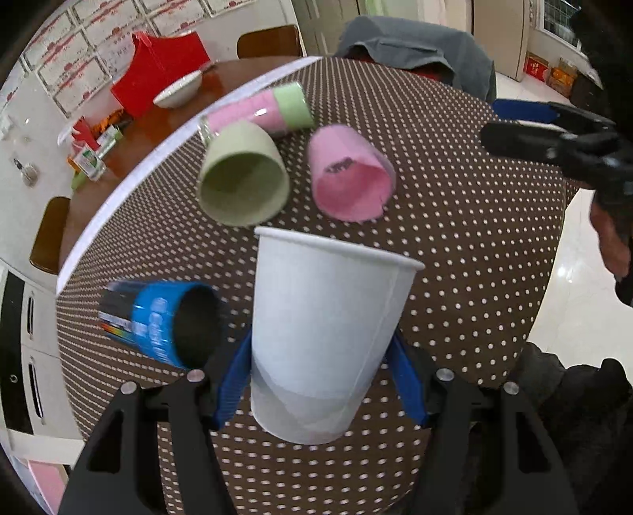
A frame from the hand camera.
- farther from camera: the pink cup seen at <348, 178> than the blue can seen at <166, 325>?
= yep
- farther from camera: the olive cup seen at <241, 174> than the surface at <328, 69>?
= nope
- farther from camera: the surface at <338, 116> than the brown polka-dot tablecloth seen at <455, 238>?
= yep
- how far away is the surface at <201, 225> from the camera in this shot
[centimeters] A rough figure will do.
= 24
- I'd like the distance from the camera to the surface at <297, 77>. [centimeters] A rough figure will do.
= 38
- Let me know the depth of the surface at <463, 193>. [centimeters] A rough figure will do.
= 20
